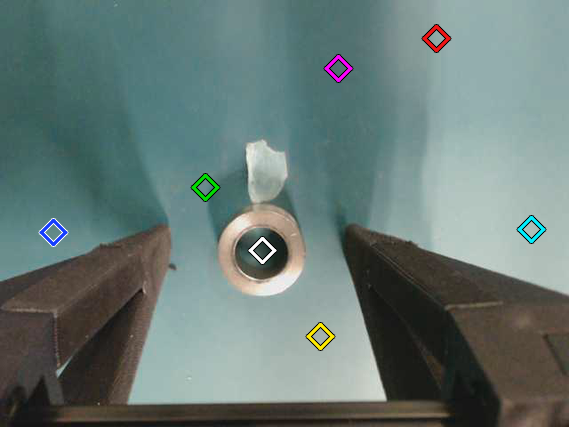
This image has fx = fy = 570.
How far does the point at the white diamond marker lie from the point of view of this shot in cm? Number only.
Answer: 17.2
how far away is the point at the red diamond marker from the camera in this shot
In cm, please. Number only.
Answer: 15.9
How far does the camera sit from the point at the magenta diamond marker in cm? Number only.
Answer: 16.1
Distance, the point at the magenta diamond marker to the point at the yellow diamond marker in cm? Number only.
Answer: 8.2
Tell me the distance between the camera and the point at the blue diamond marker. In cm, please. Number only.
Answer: 17.0
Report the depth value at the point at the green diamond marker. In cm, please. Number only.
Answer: 16.7
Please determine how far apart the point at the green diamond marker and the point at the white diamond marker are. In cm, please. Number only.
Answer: 2.6
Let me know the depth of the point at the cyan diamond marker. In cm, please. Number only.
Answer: 17.1
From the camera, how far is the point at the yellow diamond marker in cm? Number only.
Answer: 17.7
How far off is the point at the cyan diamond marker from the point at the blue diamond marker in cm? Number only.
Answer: 14.4
